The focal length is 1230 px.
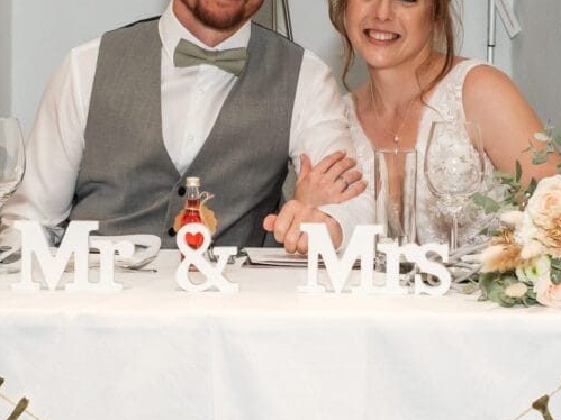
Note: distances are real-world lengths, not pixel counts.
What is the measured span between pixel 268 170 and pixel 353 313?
43.7 inches

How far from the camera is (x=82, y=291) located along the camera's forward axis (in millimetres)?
1643

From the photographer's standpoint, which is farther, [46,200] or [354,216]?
[46,200]

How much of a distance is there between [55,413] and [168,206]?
1.03 meters

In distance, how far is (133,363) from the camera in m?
1.52

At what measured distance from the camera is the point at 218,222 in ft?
8.33

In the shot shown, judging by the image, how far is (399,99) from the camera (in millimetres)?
2805

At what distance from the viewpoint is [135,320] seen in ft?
4.98

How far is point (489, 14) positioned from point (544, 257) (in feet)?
7.81

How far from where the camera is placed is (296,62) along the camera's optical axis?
265cm

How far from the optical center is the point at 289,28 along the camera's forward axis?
3.45 meters

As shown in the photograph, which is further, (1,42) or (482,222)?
(1,42)

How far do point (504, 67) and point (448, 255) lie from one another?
7.26 ft

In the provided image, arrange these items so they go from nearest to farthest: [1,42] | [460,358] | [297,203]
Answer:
[460,358] → [297,203] → [1,42]

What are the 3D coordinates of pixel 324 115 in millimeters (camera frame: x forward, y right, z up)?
(2607, 93, 202)

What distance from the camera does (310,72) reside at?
2651mm

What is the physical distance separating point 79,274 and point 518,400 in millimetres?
597

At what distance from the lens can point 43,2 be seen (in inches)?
149

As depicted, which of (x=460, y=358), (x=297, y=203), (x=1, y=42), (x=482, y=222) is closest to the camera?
(x=460, y=358)

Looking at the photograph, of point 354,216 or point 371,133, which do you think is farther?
point 371,133

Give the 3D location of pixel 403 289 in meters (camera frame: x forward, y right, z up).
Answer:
(1.63, 0.16, -0.11)

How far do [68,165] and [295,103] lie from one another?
50cm

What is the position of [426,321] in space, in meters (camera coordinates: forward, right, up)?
(1.50, 0.18, -0.14)
